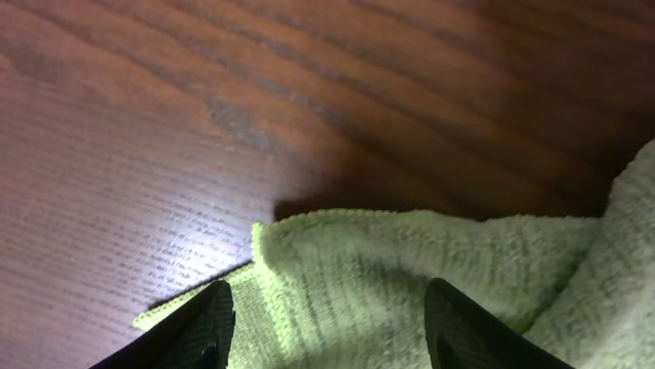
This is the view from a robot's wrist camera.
### The gripper must shift which way to line up with the cloth at 556,272, left or right?
Right

### If the hand keeps moving straight where it points, how far until the fingertips are level with the cloth at 556,272 in m?
~0.020m

